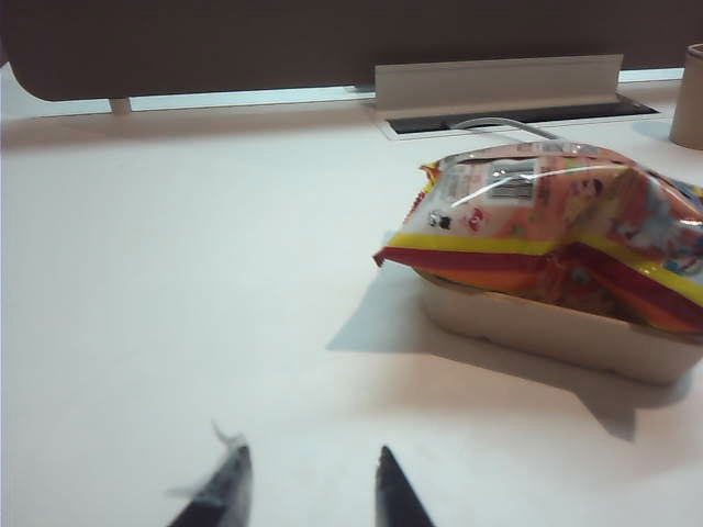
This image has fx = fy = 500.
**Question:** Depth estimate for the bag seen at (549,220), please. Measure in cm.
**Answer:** About 24.4cm.

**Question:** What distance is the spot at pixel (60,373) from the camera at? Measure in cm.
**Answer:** It's 27.8cm away.

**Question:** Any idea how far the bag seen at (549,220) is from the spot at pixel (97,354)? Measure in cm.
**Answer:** Roughly 26.0cm.

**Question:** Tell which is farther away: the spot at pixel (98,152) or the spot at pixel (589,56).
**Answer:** That's the spot at pixel (589,56).

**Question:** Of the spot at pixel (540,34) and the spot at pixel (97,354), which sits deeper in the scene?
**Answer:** Looks like the spot at pixel (540,34).

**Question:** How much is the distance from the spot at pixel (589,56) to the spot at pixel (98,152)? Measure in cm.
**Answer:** Just about 64.2cm.

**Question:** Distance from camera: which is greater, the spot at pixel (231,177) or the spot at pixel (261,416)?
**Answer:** The farther one is the spot at pixel (231,177).

